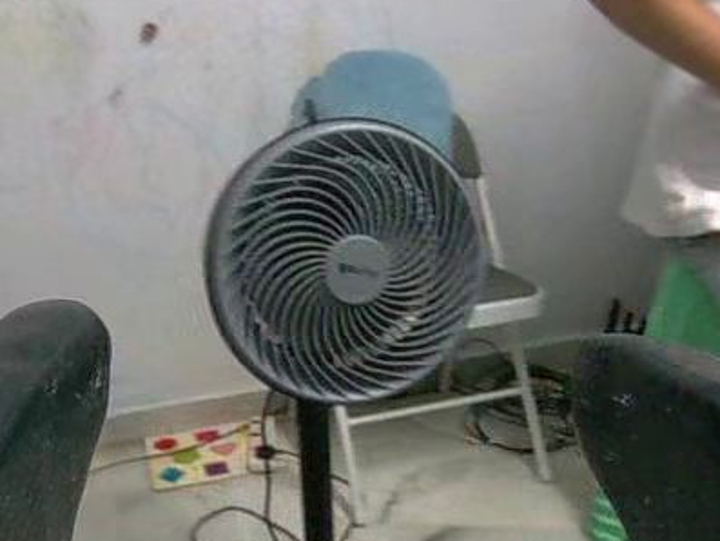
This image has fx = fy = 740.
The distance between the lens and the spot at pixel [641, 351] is 9.2 cm.
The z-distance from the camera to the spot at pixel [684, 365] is 8.5 cm.
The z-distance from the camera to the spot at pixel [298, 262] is 64.6 cm.
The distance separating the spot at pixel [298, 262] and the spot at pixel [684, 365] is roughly 56.9 cm.
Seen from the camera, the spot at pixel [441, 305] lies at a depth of 68.6 cm.
